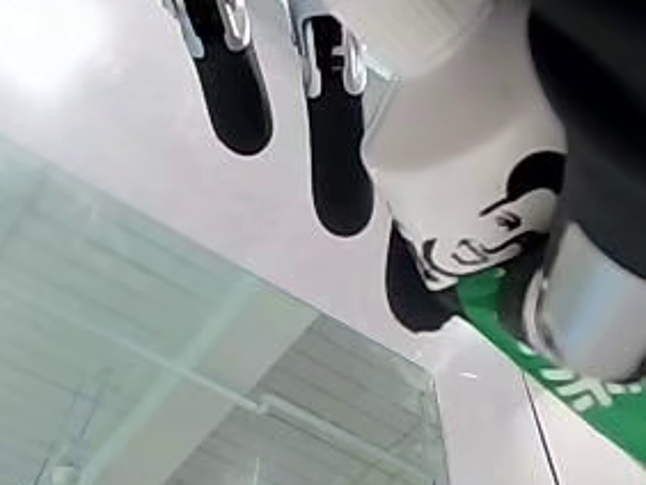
Input: How far does the camera sit from the surface at <415, 207> (mm)? Reply in plain English.
Output: I'd estimate 99 mm.
Input: Is the surface at <594, 337> less than 50 mm out from the lens? (Y/N)
Output: N
Input: Could you estimate how far the surface at <436, 165> is from the camera (mm)? Reply in plain English.
Output: Somewhere near 95 mm.
Input: Find the depth of the surface at <631, 296>. Measure in mm. Reply in plain English.
Output: It's 88 mm away.
Input: i need the depth for the surface at <404, 92>
Measure in mm. Reply in plain English.
Output: Roughly 92 mm from the viewpoint.
Input: how far away is the surface at <534, 90> from the surface at <436, 165>
Measure in mm. Reply in plain English.
Output: roughly 17 mm
